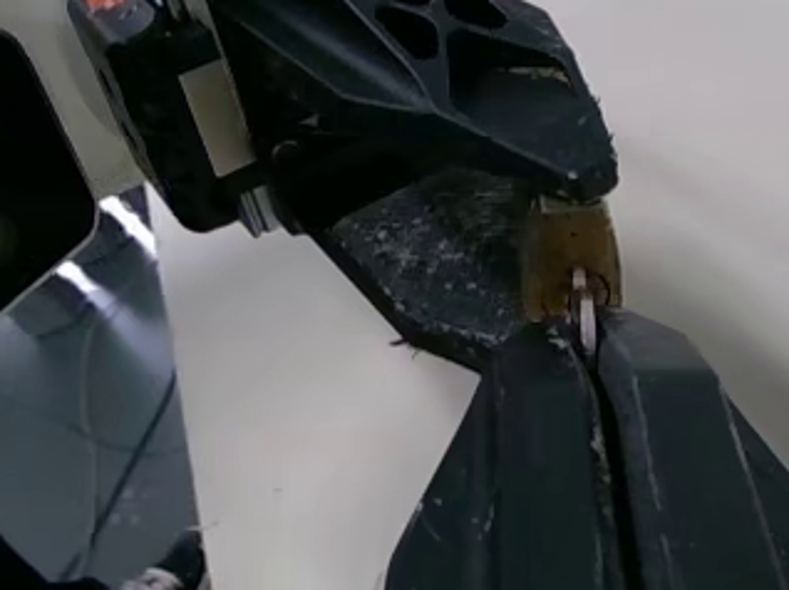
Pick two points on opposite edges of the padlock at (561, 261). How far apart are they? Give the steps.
Physical size: about 1.1 cm
Edge pixels: (522, 261), (619, 261)
Size in the image = 619 - 522 = 97 px
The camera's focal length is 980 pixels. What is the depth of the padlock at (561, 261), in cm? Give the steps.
Depth = focal length * physical size / size in the image = 980 * 1.1 / 97 = 11.1 cm
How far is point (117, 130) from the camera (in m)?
0.18
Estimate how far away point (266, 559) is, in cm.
25.9
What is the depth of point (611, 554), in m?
0.06
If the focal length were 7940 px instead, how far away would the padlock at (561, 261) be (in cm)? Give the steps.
Depth = focal length * physical size / size in the image = 7940 * 1.1 / 97 = 90.0 cm
